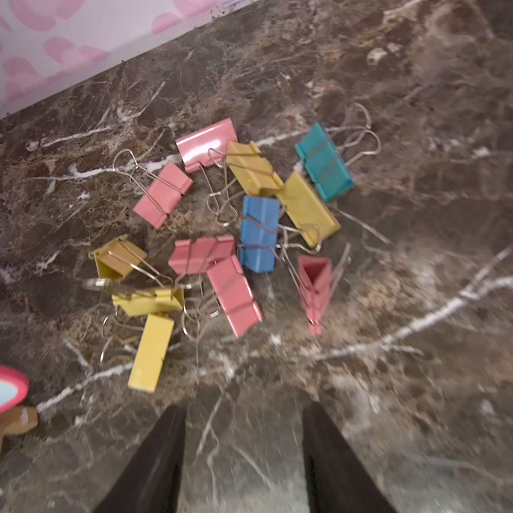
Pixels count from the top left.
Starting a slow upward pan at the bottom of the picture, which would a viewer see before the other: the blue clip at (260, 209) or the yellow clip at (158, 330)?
The yellow clip.
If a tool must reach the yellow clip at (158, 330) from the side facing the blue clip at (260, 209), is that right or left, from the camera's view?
Right.
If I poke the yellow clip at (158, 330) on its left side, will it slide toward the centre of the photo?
Yes.
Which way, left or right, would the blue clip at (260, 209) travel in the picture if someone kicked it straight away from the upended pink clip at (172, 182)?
Right.
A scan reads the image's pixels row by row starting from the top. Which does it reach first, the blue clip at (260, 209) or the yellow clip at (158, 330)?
The blue clip.
